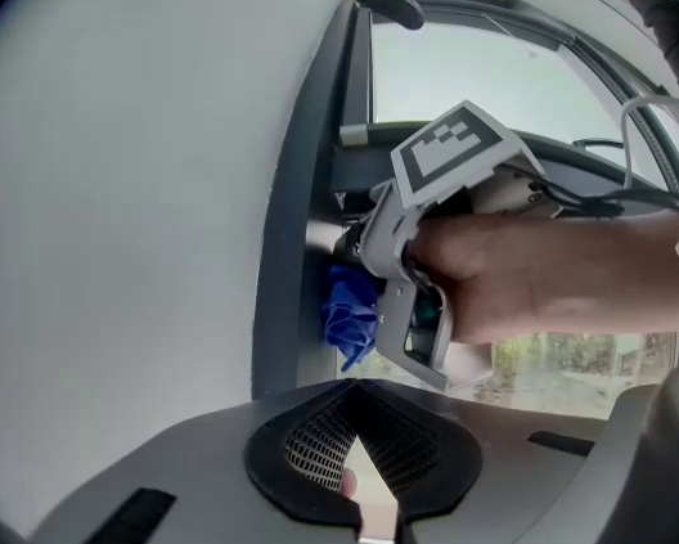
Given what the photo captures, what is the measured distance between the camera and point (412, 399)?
0.06 meters

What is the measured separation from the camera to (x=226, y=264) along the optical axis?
149mm

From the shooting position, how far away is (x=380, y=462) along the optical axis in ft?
0.20

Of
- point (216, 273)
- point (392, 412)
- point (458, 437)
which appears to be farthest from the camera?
point (216, 273)

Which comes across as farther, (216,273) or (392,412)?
(216,273)

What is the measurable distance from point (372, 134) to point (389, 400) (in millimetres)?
250

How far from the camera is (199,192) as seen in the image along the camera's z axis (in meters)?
0.13

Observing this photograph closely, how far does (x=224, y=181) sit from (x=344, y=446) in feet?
0.65

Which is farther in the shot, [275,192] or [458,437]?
[275,192]

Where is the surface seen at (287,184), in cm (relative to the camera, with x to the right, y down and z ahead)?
(-5.2, -8.6, 18.2)

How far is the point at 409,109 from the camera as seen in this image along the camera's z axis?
27.7 cm

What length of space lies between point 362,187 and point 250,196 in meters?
0.12

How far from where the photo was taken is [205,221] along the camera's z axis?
132 mm

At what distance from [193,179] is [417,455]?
199mm

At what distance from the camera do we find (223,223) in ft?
0.48

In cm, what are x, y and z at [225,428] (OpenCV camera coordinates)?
(-3.3, 4.4, 4.2)

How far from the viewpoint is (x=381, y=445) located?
61mm

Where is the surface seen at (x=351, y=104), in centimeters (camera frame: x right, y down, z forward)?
(1.2, -23.1, 22.3)

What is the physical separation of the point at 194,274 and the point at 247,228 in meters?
0.06

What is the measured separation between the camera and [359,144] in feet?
0.70

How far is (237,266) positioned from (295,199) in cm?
7.9

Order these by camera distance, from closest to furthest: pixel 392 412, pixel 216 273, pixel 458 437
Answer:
pixel 458 437 → pixel 392 412 → pixel 216 273

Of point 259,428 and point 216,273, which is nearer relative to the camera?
point 259,428
